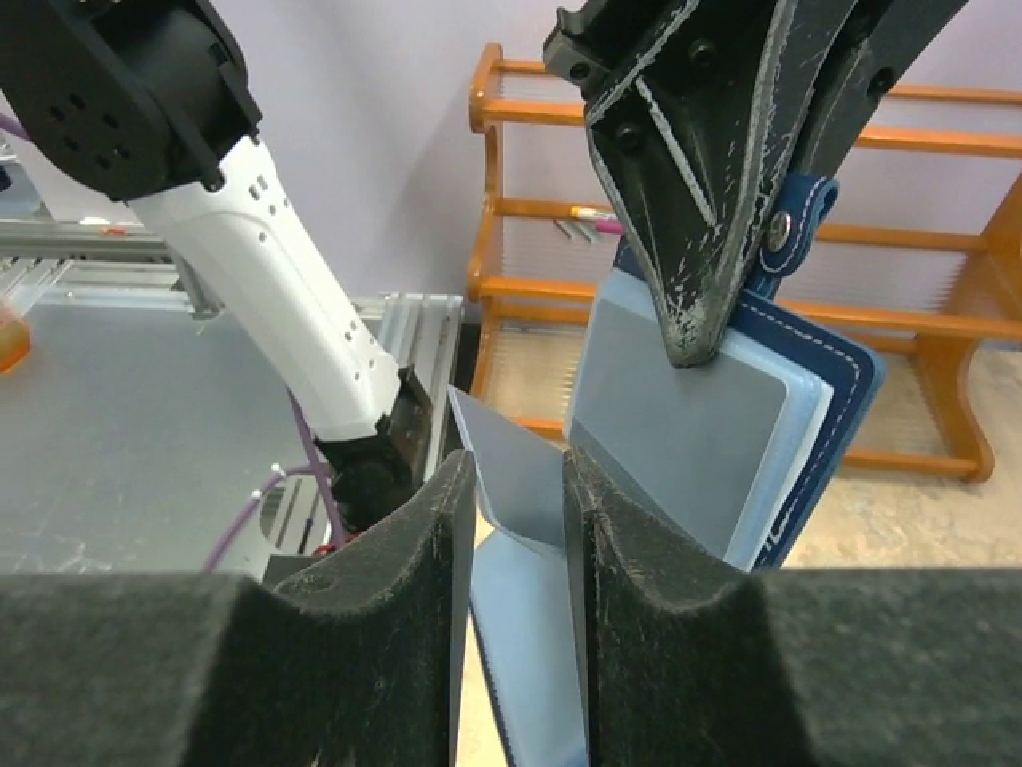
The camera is 485 mm above the tabletop.
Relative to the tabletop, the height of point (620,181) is 396 mm.
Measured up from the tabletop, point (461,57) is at 279 mm.
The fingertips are 365 mm off the tabletop.
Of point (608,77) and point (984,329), point (984,329) is lower.
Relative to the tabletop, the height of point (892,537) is 0 mm.
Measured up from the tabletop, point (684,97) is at 417 mm.
